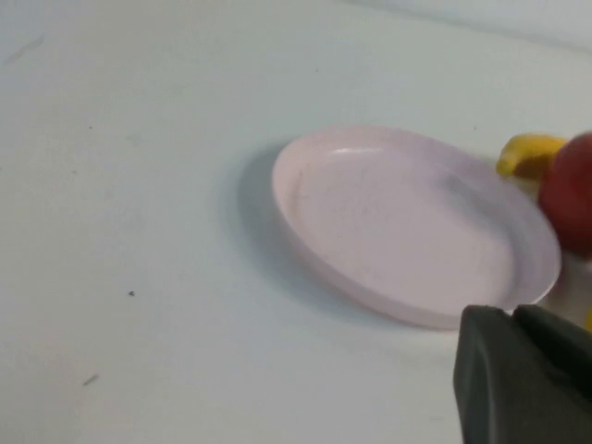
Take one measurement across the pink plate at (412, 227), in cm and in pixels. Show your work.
Real size ≈ 18.2 cm
Edge pixels: (274, 167), (551, 288)
Apparent size = √((551 − 274)² + (288 − 167)²) = 302 px
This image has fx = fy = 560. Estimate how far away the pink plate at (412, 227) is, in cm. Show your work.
Depth = focal length × real size / apparent size = 560 × 18.2 / 302 = 33.7 cm
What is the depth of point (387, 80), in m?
0.54
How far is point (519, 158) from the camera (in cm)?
39.9
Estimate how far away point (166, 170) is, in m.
0.37
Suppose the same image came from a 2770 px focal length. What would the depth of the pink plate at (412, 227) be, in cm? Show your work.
Depth = focal length × real size / apparent size = 2770 × 18.2 / 302 = 166.9 cm
